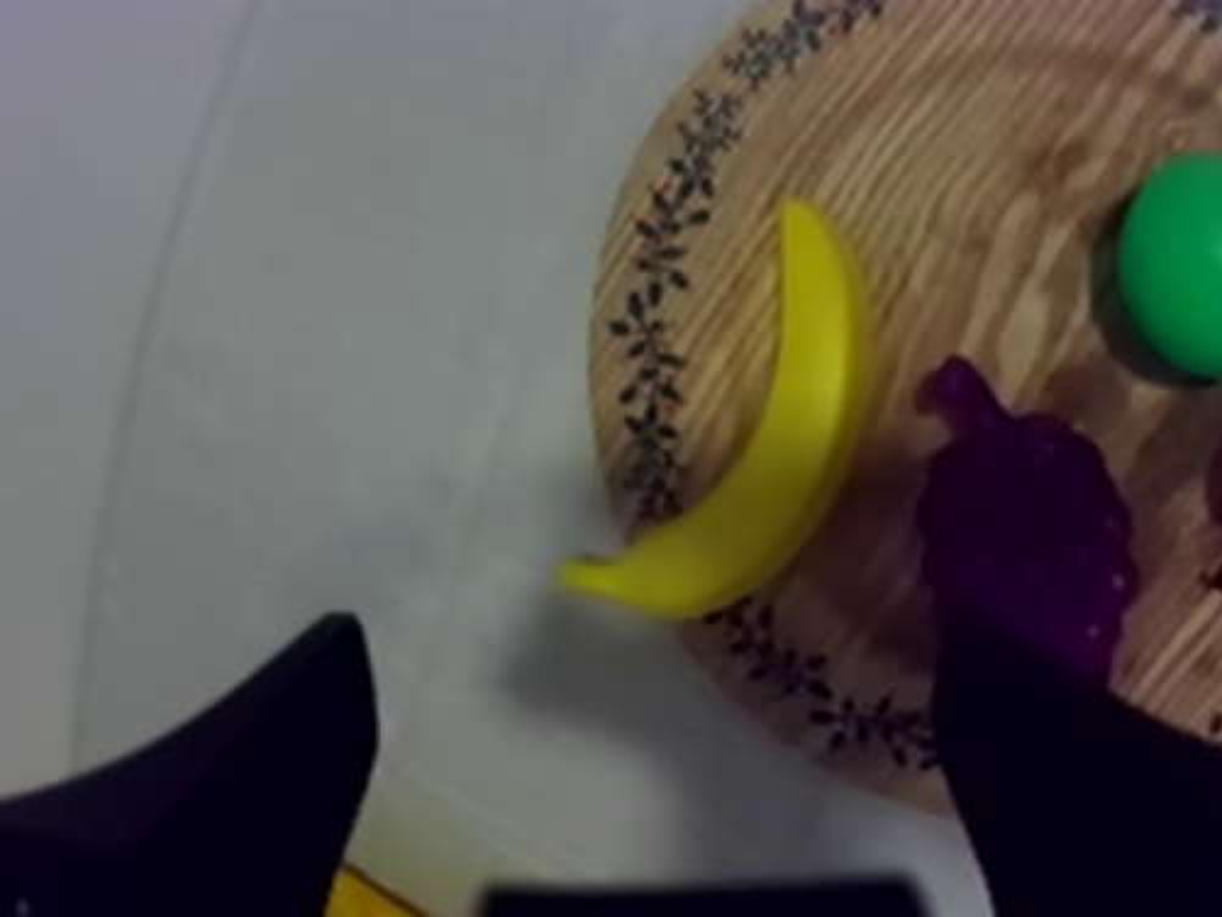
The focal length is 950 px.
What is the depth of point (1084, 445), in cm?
26.1
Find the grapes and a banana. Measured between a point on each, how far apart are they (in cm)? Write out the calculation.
Grapes: pixel (1020, 513), depth ≈ 26.2 cm
Banana: pixel (764, 452), depth ≈ 29.6 cm
Offset across the image ≈ 7.5 cm
Depth offset = 29.6 − 26.2 = 3.4 cm
Total distance = √(offset across the image² + depth offset²) = √(7.5² + 3.4²) = 8.2 cm
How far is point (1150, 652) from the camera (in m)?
0.294
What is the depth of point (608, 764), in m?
0.368
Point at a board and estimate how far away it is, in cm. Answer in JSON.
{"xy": [971, 147], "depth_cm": 30.0}
